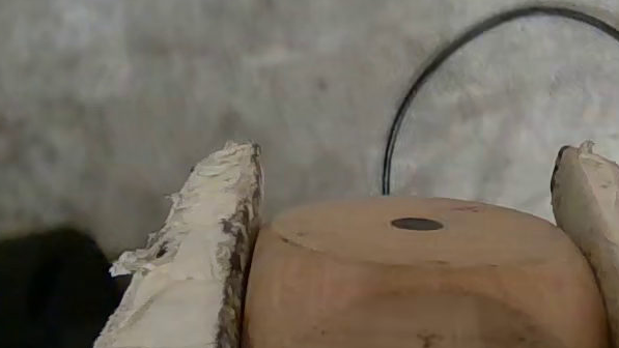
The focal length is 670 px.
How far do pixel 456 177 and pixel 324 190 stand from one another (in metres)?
0.11

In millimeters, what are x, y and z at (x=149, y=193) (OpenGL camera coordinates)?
(-133, -17, -566)

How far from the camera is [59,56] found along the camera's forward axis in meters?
0.52

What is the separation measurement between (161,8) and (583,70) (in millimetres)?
310

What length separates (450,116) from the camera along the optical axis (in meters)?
0.51

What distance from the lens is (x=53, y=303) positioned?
19.19 inches

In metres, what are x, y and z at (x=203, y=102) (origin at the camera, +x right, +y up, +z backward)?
(-0.081, 0.055, -0.524)

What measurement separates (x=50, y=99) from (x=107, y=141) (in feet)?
0.17

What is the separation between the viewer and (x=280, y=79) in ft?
1.67

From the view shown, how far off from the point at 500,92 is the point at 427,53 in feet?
0.20

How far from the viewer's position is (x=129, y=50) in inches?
20.18

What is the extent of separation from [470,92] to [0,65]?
360mm

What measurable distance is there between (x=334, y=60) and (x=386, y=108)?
0.175 feet

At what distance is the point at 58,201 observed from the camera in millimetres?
579

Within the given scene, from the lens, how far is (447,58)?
486mm

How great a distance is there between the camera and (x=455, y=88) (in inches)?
19.47

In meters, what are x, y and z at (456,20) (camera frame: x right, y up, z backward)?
(0.105, 0.109, -0.474)

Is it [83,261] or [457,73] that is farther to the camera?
[83,261]

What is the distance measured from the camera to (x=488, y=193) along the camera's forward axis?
1.721ft
